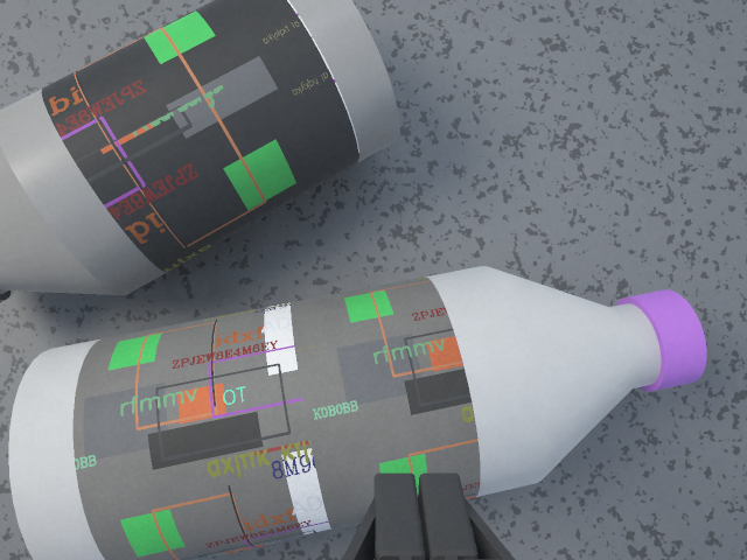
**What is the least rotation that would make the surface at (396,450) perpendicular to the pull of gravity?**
about 22°

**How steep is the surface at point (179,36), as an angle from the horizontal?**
about 28°

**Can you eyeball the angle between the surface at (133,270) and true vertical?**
about 17°

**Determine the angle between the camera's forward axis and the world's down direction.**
about 9°

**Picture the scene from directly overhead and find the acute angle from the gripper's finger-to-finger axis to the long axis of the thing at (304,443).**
about 12°

